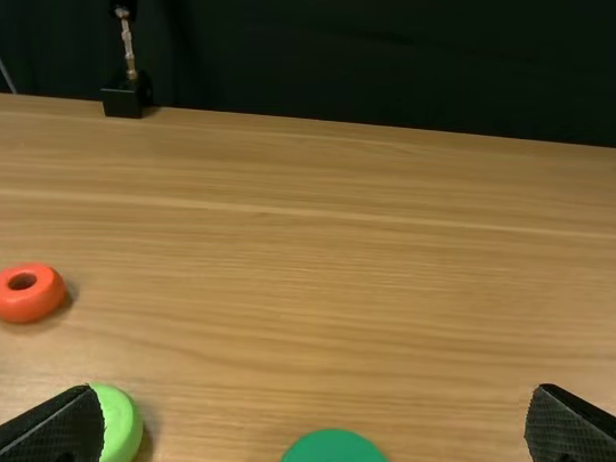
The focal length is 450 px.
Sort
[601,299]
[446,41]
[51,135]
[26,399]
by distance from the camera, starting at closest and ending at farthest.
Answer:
[26,399] < [601,299] < [51,135] < [446,41]

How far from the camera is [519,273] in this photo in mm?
370

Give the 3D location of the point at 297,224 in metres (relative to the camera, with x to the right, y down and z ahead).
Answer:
(-0.010, -0.006, 0.401)

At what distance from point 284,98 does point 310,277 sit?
1.374 feet

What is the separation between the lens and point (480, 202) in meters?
0.46

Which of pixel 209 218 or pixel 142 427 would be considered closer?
pixel 142 427

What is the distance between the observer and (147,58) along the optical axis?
2.204 ft

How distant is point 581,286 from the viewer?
1.184ft

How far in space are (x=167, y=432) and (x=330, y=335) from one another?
4.61 inches

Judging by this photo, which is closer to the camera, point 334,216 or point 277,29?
point 334,216

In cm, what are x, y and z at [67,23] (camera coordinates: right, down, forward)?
(-34.4, -29.8, 64.3)

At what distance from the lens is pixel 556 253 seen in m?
0.40

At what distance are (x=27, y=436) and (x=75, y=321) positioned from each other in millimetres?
244

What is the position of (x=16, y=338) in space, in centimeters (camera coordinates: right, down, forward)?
(-18.3, 6.7, 27.4)

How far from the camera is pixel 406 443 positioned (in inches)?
9.32

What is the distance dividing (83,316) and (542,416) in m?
0.28

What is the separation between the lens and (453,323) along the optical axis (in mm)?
315

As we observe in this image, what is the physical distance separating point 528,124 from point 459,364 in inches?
20.36

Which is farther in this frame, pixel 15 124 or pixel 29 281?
pixel 15 124

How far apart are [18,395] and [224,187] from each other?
255 mm

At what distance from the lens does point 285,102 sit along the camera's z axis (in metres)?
0.69

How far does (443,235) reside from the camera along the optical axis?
40.6 cm

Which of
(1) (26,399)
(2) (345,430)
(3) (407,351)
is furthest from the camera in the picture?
(3) (407,351)
